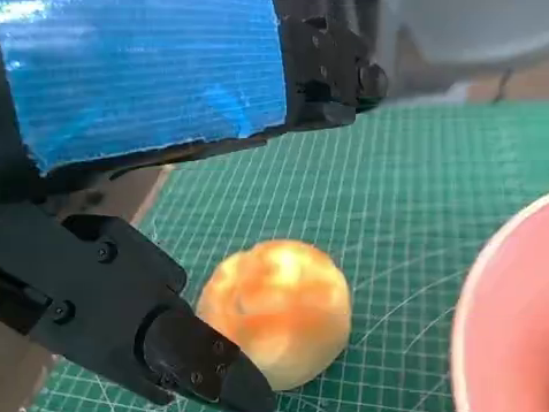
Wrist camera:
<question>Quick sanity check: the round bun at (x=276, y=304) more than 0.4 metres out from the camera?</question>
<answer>No.</answer>
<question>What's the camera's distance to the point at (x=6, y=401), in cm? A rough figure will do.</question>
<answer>25 centimetres.</answer>
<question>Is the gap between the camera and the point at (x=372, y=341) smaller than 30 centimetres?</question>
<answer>Yes.</answer>
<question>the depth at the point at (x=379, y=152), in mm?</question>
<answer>350 millimetres.</answer>
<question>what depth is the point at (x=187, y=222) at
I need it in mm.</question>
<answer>327 millimetres.</answer>
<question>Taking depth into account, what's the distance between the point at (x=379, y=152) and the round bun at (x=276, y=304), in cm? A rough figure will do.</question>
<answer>18 centimetres.</answer>
